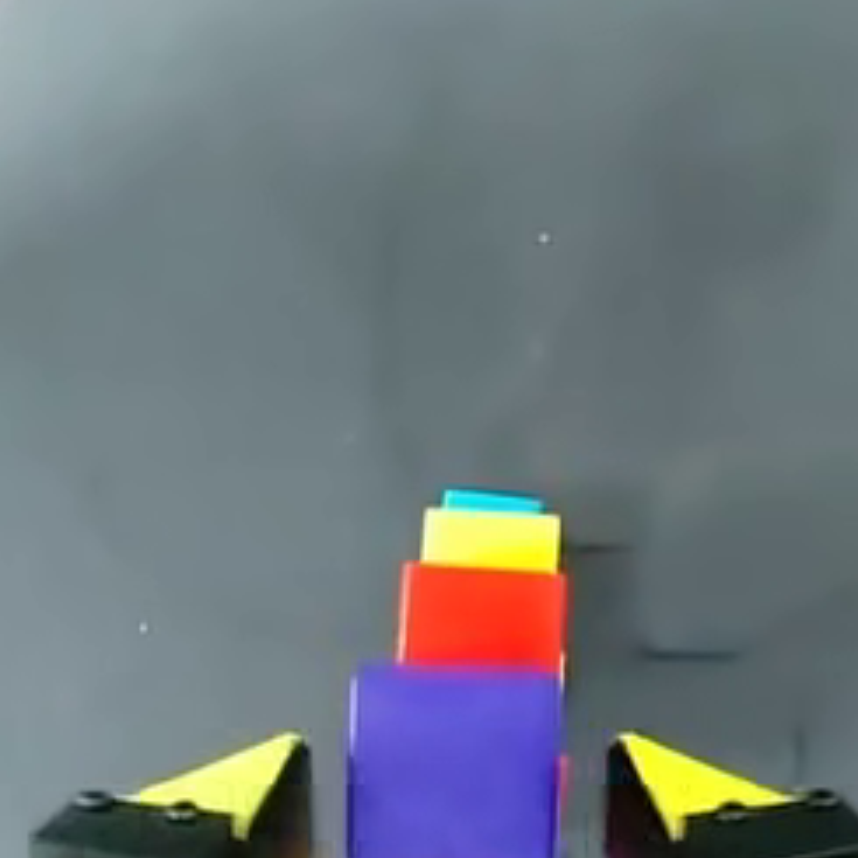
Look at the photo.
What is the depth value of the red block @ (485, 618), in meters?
About 0.13 m.
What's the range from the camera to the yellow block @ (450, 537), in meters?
About 0.16 m.
